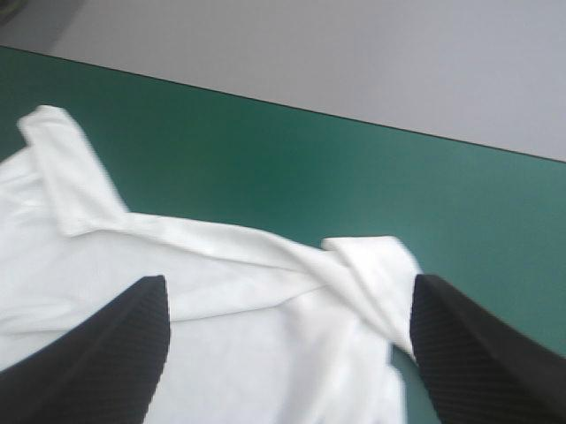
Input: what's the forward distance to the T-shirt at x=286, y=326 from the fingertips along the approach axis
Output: 0.217 m
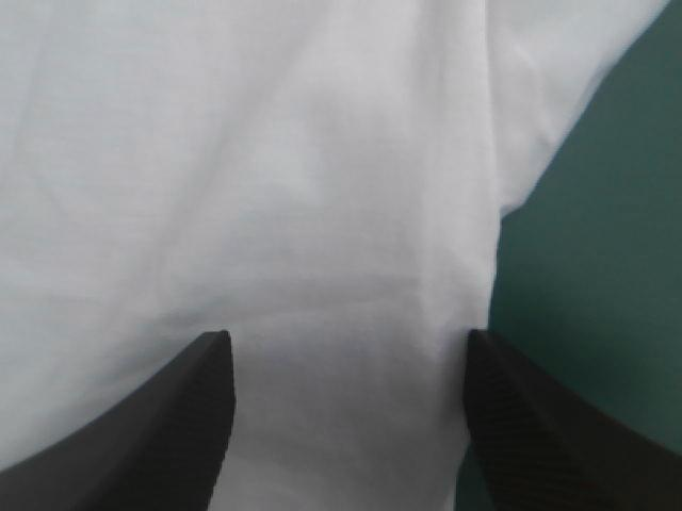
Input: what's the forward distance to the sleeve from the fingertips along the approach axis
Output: 0.031 m
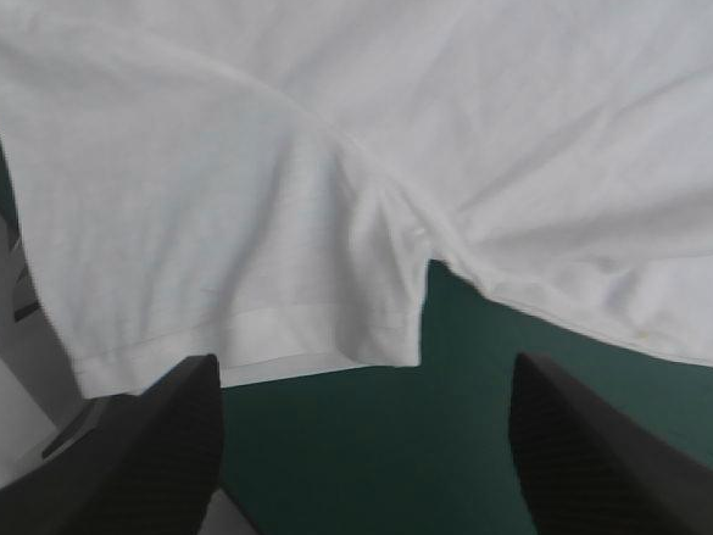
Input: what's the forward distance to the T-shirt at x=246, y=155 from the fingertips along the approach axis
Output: 0.169 m
